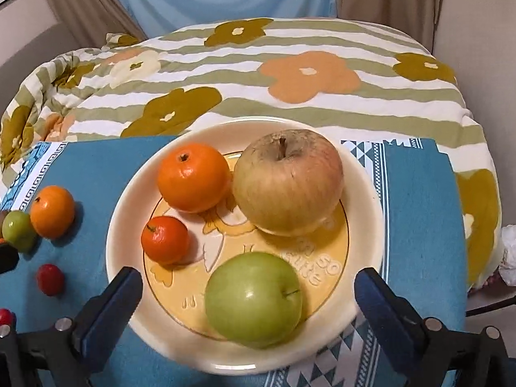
1. Please state which is smaller in reality, the small mandarin located at [164, 239] or the green apple located at [253, 298].
small mandarin
2. State which way the cream plate located at [363, 206] must move sideways for it to be horizontally centred in the photo.
left
3. In comparison with the small mandarin located at [164, 239], is the green apple located at [253, 298] positioned left or right in the photo?
right
4. Getting the cream plate located at [363, 206] to the large orange located at [192, 177] means moving it which way on screen, right or left?
left
5. Robot gripper fingers open to 25 millimetres: is the large orange located at [192, 177] too wide to fit between them? Return a boolean.
True
